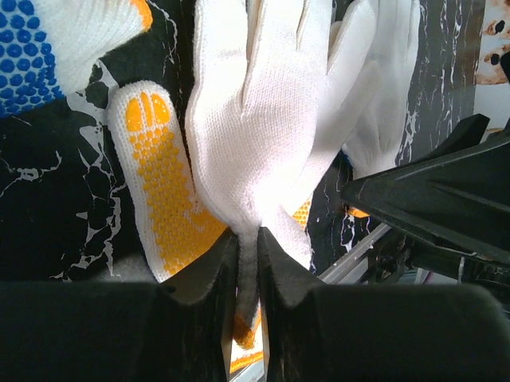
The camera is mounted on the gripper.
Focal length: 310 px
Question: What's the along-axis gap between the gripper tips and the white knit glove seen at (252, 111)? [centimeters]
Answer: 5.2 cm

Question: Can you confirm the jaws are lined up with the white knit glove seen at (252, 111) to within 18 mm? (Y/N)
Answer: N

